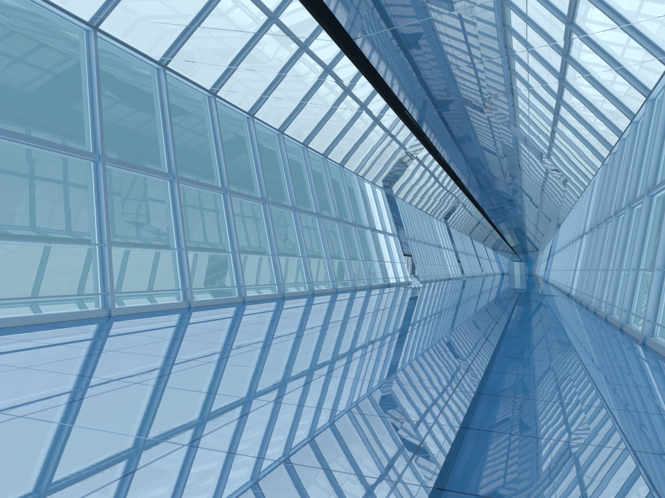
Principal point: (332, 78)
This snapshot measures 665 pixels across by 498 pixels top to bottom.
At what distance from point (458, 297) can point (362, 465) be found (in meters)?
14.8

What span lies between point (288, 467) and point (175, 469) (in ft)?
1.55

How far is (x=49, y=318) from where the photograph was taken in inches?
263

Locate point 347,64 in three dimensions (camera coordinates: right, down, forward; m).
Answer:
(0.21, -0.20, 8.00)

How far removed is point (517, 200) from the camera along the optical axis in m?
25.1

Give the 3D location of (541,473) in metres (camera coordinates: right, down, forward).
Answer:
(0.93, 1.75, 2.43)

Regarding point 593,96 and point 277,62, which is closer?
point 277,62

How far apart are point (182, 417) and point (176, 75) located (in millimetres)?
9143

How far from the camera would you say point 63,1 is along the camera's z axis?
825 cm

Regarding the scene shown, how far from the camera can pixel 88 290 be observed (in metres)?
41.7

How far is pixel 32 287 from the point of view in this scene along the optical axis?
1725 inches

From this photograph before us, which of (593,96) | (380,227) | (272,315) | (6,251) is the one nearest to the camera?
(272,315)

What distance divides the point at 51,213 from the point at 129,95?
37.6ft

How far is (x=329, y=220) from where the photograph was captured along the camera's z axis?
18.5 metres

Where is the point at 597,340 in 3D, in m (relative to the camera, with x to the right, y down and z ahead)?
(3.56, 3.53, 7.39)

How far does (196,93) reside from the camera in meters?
45.1

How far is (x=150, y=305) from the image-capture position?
27.8 feet

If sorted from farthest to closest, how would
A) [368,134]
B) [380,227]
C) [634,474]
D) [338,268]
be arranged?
[338,268]
[380,227]
[368,134]
[634,474]

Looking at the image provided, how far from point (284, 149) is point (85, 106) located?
125ft

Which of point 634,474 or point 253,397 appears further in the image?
point 253,397

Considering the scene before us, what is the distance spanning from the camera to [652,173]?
9558 mm

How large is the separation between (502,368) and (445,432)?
2.29 metres

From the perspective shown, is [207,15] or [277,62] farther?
[277,62]
